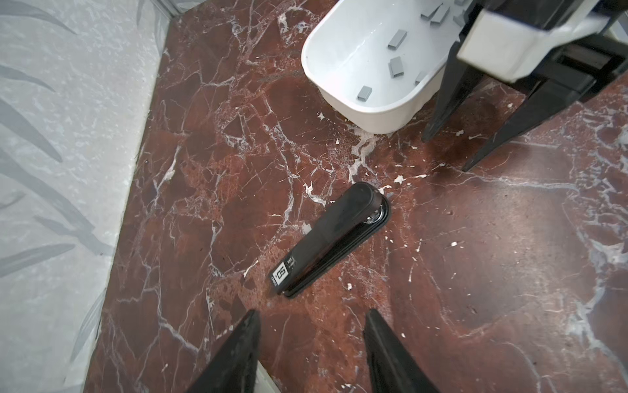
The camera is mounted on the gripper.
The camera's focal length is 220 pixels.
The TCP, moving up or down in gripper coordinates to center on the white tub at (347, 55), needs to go 11.5 cm up.
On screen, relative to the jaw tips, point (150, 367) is lower.
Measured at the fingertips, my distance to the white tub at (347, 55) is 34.1 cm.
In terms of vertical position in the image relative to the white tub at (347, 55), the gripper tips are further down.
